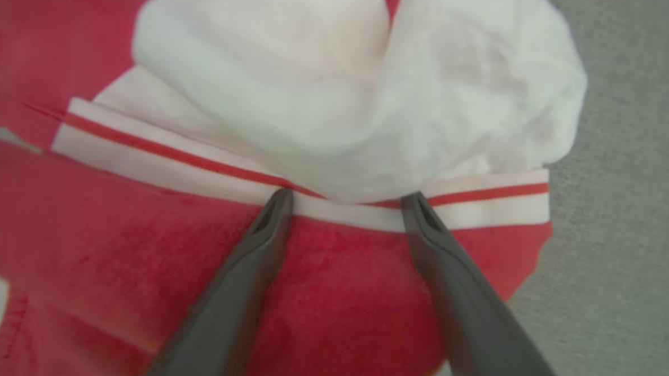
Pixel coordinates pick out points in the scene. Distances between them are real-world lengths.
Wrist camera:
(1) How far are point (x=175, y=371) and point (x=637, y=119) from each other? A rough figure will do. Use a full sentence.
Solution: The distance separating point (x=175, y=371) and point (x=637, y=119) is roughly 6 in.
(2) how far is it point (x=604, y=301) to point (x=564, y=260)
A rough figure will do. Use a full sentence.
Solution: As the crow flies, point (x=604, y=301) to point (x=564, y=260) is 1 in.
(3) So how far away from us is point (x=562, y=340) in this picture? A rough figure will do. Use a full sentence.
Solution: Relative to the camera, point (x=562, y=340) sits at a depth of 4 in.
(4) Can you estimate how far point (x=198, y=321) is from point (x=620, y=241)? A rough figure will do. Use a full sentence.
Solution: The vector from point (x=620, y=241) to point (x=198, y=321) has a length of 5 in.
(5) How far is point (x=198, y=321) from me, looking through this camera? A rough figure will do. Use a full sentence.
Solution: The camera's distance to point (x=198, y=321) comes out to 2 in.
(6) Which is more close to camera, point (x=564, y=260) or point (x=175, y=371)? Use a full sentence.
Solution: Measured from the camera, the closer of point (x=564, y=260) and point (x=175, y=371) is point (x=175, y=371).
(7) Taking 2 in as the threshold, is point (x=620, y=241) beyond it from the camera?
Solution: yes
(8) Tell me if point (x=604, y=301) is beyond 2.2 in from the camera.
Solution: yes
